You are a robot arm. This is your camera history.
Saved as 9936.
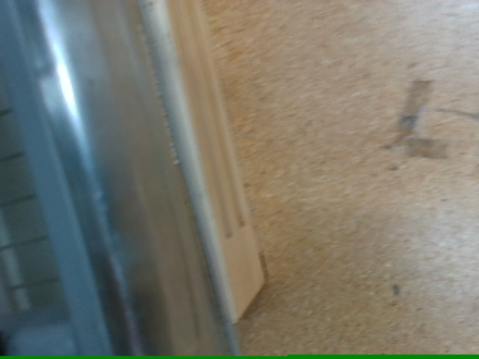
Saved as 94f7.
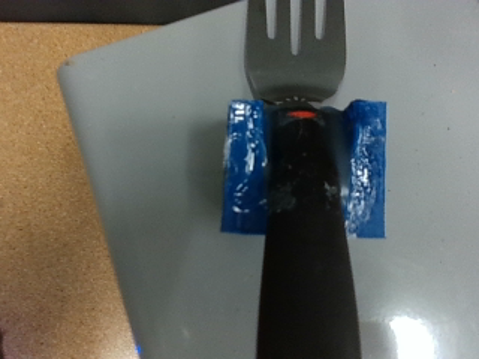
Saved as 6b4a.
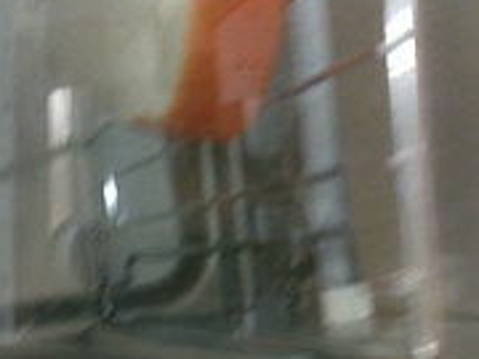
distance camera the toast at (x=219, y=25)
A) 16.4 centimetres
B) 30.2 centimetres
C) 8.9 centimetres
A
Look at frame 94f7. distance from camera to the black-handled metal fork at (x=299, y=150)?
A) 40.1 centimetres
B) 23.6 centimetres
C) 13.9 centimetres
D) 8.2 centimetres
C
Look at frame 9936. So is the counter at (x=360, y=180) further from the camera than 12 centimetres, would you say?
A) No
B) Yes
B
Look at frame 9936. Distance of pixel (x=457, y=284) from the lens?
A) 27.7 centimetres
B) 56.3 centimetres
A
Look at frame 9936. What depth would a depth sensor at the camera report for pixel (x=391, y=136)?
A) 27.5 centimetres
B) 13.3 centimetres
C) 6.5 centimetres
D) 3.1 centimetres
A
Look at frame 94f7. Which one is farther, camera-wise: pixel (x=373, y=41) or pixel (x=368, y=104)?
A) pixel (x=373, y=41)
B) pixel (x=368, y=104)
A
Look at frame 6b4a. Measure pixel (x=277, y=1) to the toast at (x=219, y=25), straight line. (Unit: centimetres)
1.2 centimetres.
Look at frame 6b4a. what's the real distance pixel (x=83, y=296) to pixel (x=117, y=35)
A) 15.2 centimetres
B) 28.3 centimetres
A
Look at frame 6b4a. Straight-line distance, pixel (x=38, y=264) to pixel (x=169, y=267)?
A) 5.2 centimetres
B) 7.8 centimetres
A
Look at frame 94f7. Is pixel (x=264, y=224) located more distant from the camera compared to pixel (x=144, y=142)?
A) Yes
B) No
B
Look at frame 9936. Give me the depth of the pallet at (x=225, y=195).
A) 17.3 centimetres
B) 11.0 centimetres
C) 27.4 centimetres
C
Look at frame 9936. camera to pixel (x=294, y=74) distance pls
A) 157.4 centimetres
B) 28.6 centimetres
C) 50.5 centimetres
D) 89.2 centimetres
B
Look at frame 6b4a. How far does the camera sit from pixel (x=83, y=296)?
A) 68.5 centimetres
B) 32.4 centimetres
B
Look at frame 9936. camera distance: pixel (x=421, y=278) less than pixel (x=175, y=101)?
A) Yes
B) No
B
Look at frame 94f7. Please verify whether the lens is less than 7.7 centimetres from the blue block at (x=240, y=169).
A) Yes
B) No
B
